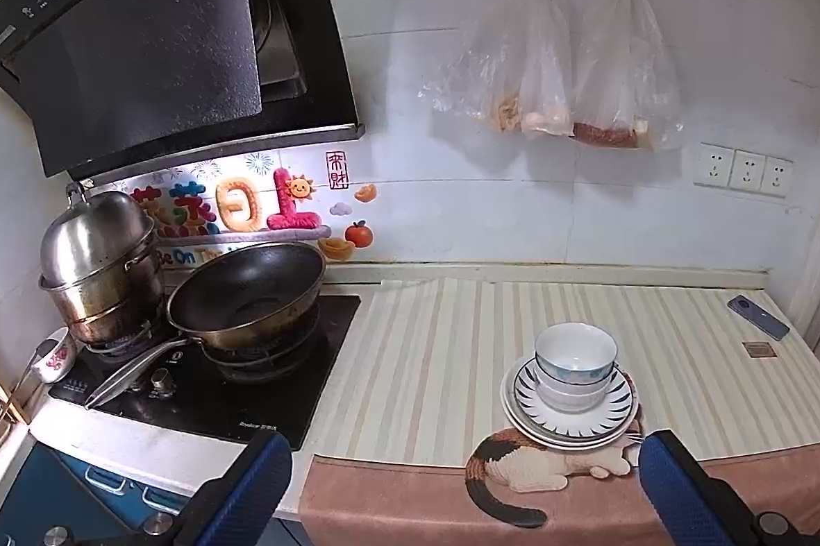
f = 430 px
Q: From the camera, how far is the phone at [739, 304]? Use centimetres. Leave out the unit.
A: 81
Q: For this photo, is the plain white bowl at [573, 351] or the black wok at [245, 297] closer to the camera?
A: plain white bowl
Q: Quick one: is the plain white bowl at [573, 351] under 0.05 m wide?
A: Nope.
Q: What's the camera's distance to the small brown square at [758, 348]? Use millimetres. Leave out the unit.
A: 702
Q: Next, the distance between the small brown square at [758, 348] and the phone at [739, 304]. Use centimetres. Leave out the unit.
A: 15
